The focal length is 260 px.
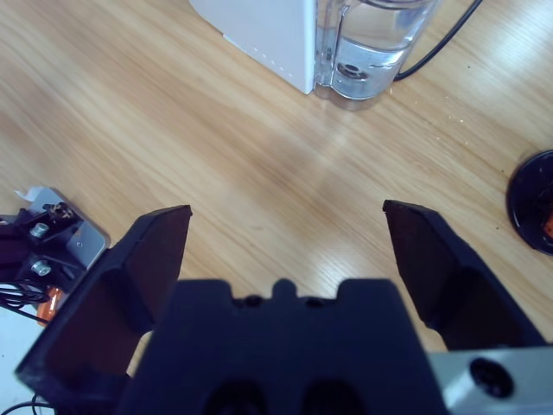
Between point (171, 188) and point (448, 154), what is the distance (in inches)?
12.19

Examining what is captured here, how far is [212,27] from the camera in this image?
0.993ft

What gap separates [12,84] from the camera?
325 mm

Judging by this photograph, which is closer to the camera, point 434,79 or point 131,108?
point 434,79

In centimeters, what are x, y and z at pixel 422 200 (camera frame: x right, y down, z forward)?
(14.8, -2.1, 27.4)

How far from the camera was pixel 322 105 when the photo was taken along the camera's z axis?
28.8 cm

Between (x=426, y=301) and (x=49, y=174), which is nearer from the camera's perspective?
(x=426, y=301)

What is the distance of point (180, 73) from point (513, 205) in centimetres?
39.7

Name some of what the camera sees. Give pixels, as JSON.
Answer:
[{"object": "black cable", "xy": [441, 44]}]

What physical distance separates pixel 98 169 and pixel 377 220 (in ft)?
1.09

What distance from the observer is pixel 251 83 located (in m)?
0.30

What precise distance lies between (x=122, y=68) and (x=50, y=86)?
10.3 centimetres

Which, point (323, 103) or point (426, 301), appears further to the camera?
point (323, 103)

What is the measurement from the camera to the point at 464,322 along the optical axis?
0.07m

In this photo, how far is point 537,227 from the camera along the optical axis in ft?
0.83

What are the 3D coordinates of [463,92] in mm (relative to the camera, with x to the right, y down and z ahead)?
(194, -137, 274)

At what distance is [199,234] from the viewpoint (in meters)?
0.29

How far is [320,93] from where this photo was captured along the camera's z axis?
0.923ft
